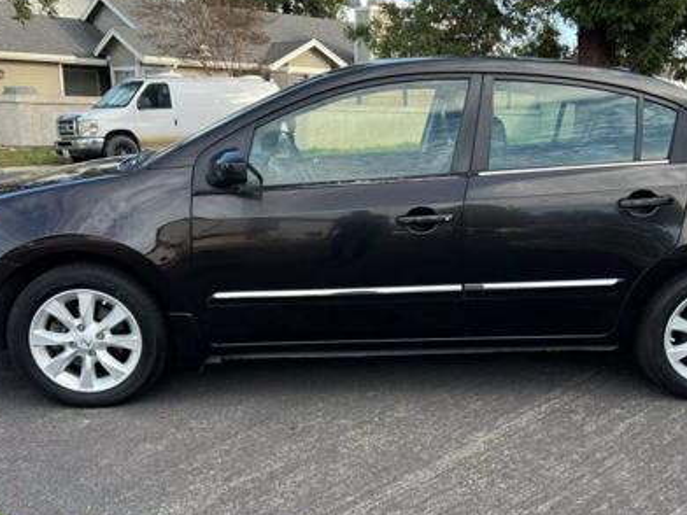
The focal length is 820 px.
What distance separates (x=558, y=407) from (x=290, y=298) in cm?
143

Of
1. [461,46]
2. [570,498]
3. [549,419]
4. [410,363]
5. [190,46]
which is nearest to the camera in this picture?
[570,498]

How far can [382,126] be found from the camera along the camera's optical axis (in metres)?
4.11

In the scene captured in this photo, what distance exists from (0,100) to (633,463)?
1033 inches

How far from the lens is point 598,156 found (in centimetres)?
401

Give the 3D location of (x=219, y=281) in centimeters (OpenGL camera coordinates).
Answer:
(-58, -12, -399)

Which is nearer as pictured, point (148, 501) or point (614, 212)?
point (148, 501)

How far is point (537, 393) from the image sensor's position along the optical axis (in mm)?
4195

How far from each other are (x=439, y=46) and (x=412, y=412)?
60.5 feet

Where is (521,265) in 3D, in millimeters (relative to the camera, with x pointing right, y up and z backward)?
(863, -37, -3941)

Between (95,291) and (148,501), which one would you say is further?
(95,291)

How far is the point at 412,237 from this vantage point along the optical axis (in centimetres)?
391

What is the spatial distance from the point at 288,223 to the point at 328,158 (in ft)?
1.26

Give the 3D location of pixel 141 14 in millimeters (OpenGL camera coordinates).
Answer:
(-7733, 9322, -33387)

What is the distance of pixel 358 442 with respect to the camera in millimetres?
3668

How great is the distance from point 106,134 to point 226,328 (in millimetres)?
15804

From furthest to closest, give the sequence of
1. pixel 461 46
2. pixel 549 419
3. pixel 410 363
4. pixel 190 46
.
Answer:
pixel 190 46 → pixel 461 46 → pixel 410 363 → pixel 549 419

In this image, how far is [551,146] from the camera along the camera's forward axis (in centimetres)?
402

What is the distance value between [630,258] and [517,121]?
87cm

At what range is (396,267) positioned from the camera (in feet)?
12.9

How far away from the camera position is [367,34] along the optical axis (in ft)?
79.2

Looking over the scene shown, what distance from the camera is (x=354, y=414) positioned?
13.1ft

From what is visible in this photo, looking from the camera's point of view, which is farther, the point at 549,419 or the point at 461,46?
the point at 461,46
